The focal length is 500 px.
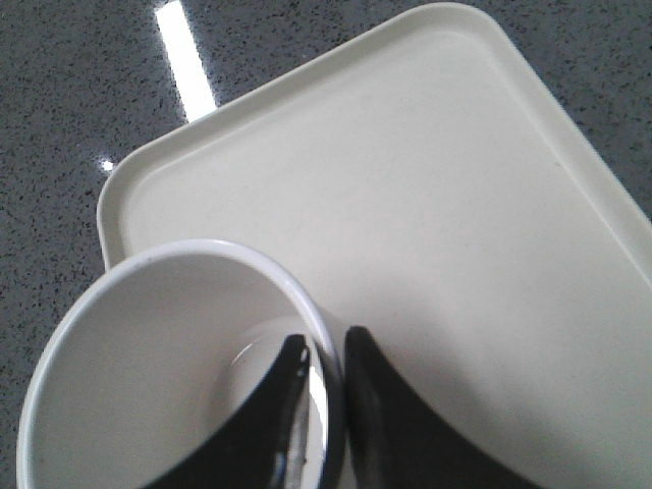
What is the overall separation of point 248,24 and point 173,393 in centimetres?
21.9

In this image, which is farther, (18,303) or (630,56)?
(18,303)

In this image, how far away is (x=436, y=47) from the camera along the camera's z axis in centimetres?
25.7

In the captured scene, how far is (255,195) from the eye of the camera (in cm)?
25.5

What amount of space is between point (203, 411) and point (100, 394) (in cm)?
4.6

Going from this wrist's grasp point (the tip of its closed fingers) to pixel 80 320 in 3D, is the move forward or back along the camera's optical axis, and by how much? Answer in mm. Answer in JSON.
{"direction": "forward", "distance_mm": 24}

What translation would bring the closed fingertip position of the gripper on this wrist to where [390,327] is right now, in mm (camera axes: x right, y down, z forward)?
(26, 8, 97)

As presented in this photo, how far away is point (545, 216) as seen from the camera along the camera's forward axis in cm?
21.2

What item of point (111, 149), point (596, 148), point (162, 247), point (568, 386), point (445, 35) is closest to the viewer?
point (162, 247)

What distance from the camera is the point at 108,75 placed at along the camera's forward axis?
0.315 m

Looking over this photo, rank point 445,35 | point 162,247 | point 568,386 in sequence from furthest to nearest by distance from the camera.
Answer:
point 445,35, point 568,386, point 162,247

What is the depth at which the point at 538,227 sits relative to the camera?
212 mm

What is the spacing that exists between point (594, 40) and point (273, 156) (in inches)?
6.40

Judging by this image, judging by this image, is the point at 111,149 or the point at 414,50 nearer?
the point at 414,50

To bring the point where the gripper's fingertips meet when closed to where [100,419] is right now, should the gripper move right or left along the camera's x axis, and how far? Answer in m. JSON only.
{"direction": "left", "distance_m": 0.068}

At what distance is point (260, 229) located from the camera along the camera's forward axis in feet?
0.810

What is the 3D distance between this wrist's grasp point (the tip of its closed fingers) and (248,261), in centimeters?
3.6

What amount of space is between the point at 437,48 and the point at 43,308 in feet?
0.802

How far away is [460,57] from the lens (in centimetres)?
25.1

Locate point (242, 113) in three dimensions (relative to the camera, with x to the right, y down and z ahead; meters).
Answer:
(-0.042, -0.063, 0.267)

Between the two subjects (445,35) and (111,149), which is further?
(111,149)

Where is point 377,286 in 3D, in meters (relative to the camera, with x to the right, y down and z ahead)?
(0.024, 0.024, 0.221)

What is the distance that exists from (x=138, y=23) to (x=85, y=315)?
0.247 meters

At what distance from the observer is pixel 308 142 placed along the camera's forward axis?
258 millimetres

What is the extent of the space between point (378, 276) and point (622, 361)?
0.097m

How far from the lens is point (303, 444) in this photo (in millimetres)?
75

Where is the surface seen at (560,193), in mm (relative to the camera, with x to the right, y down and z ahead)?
(101, -17, 214)
